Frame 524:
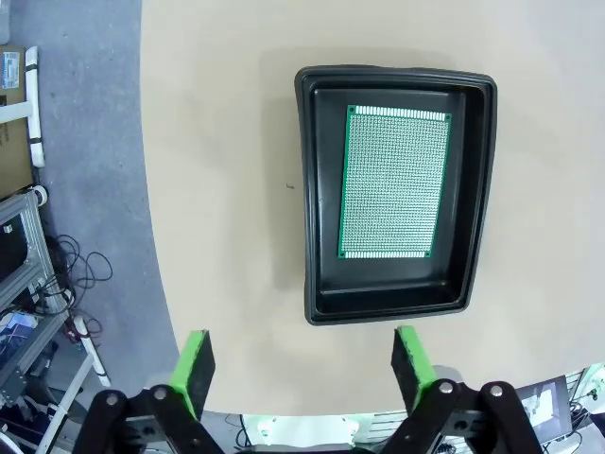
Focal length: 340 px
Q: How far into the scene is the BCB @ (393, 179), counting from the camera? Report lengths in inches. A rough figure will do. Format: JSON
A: {"estimate_in": 10}
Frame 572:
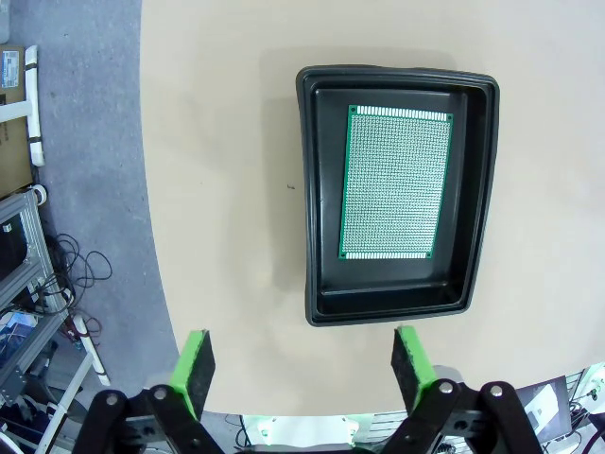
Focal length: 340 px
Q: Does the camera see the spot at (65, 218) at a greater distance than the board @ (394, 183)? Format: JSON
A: {"estimate": true}
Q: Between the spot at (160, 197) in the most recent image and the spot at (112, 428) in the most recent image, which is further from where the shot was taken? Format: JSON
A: {"estimate": "spot at (160, 197) in the most recent image"}
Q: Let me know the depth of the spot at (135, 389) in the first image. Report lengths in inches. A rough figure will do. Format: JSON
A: {"estimate_in": 63}
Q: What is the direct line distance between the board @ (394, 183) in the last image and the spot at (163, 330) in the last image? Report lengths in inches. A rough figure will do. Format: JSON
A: {"estimate_in": 57}
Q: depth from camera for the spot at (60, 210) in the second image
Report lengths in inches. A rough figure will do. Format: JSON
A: {"estimate_in": 45}
